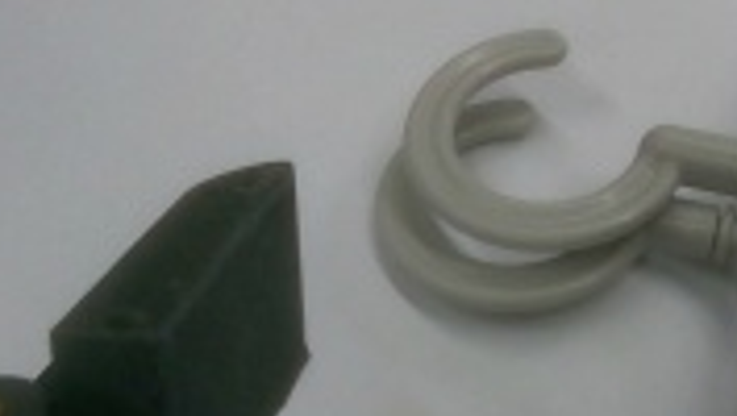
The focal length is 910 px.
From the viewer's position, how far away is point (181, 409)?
0.072 m

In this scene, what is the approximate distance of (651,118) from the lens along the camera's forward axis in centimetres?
23.0

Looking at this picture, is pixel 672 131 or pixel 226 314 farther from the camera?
pixel 672 131

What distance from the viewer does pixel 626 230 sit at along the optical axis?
0.186m

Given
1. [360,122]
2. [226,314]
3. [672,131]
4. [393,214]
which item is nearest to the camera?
[226,314]

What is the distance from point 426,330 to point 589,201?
0.147 ft

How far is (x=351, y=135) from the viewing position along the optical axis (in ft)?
0.765

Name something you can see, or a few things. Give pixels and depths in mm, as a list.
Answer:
- stacked hooks (497,218): 190 mm

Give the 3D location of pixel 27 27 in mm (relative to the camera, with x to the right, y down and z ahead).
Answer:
(-92, -50, 263)

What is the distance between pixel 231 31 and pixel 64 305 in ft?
0.297

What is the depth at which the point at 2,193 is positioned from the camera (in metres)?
0.228

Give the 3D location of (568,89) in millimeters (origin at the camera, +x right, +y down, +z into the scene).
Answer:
(54, -32, 238)

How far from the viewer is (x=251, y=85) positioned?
245 millimetres

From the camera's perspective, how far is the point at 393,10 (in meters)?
0.260

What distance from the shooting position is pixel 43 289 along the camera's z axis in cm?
21.2

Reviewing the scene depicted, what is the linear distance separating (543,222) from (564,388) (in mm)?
35

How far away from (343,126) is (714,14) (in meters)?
0.115

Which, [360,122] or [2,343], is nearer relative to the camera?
[2,343]
